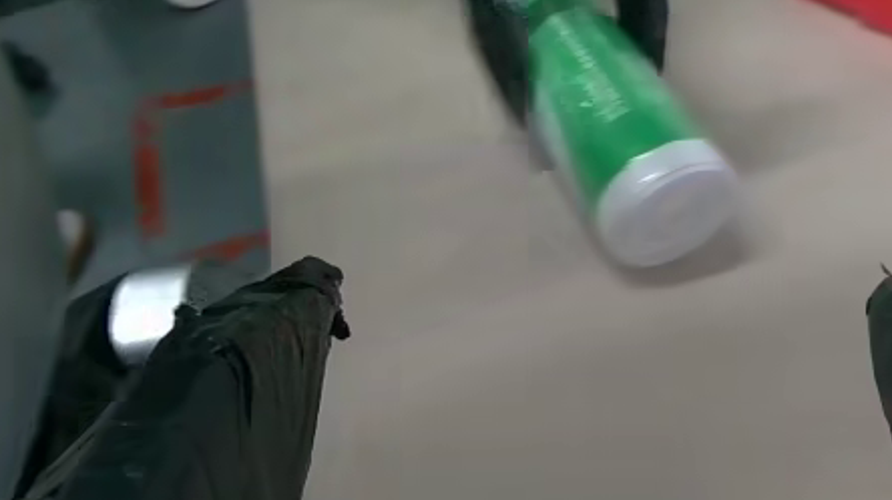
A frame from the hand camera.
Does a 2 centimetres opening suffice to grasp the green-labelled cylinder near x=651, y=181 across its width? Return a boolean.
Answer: False
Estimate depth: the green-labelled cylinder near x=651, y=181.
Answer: 0.249 metres.
